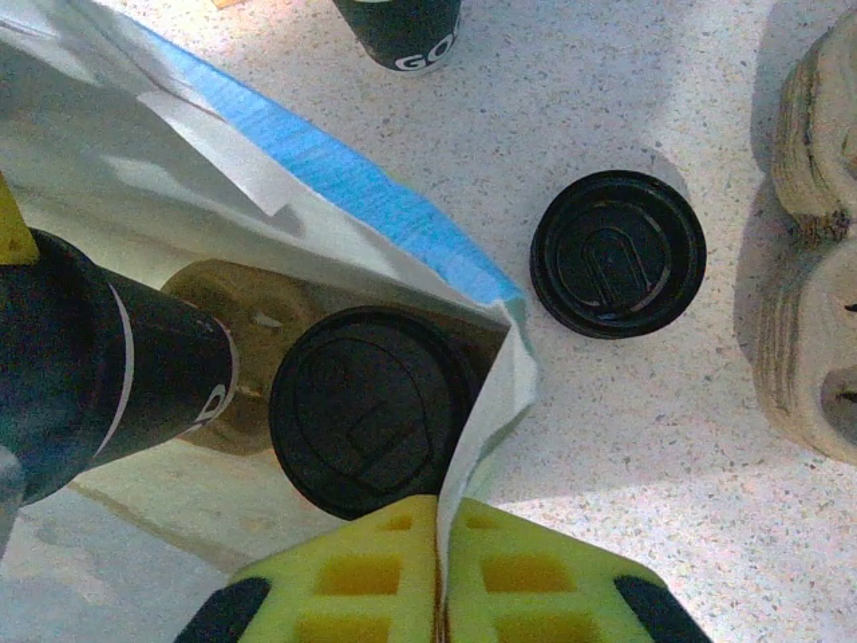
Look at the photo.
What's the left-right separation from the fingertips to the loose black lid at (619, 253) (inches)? 4.1 in to the right
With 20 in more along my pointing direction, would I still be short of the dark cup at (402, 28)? no
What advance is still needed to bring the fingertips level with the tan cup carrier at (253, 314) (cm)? roughly 19.9 cm
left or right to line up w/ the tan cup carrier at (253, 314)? left
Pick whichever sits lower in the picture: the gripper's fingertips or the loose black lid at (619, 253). the gripper's fingertips
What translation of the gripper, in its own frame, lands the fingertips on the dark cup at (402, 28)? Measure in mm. 18 mm to the left, then 92 mm up, then 251 mm forward
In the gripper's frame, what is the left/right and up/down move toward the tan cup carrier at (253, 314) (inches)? 4.0 in to the left, then 2.0 in down
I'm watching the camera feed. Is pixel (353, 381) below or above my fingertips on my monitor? above
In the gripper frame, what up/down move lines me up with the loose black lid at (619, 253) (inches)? 0.8 in down
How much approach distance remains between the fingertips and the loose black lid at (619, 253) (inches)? roughly 8.4 in
